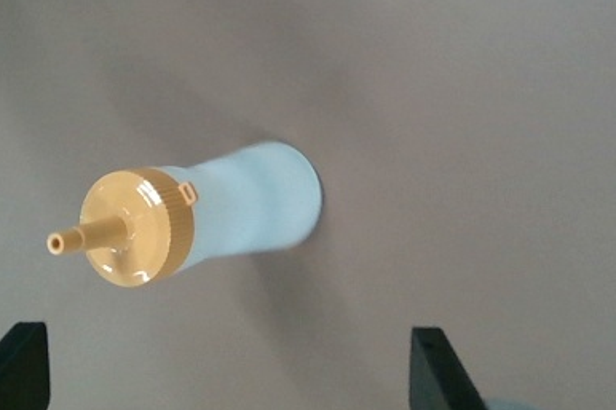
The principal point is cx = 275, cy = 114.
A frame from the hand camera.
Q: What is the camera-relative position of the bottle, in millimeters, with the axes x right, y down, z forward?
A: (-35, 52, 287)
